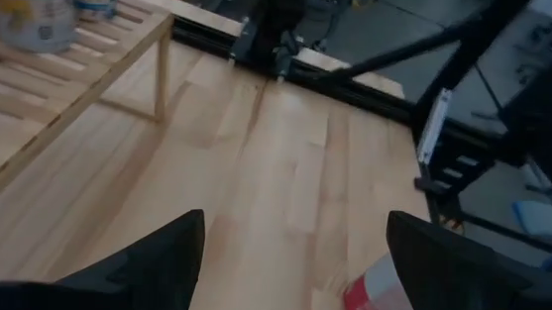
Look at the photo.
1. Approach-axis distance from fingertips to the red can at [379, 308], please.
Approx. 17.0 cm.
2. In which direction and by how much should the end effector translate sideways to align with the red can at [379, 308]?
Around 10.2 cm to the right.
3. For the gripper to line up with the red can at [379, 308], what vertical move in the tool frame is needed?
Should be 19.3 cm down.
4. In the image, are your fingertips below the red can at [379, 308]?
No.
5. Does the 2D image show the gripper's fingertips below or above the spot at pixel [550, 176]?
In the 2D image, the gripper's fingertips are below the spot at pixel [550, 176].
